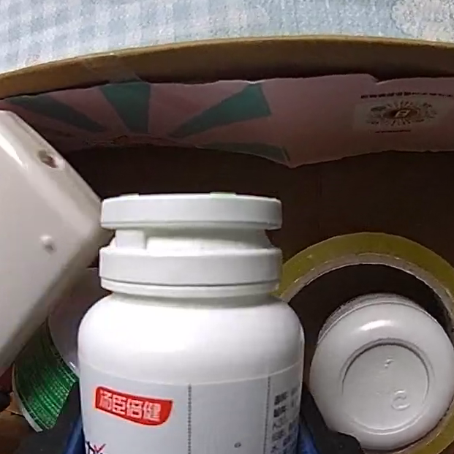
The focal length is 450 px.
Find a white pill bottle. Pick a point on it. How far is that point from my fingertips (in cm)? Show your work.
Where the fingertips would meet: at (192, 396), depth ≈ 12.9 cm
White pill bottle: at (191, 357), depth ≈ 7.8 cm
Ahead = object depth − fingertip depth = 7.8 − 12.9 = -5.1 cm
Right of the fingertips ≈ 0.0 cm
Down from the fingertips ≈ -2.1 cm
Distance = √(ahead² + right² + down²) = √((-5.1)² + 0.0² + (-2.1)²) = 5.5 cm
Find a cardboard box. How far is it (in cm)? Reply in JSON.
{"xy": [443, 199], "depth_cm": 15.0}
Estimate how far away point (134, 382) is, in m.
0.080
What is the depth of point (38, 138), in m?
0.131
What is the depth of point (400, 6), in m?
0.148
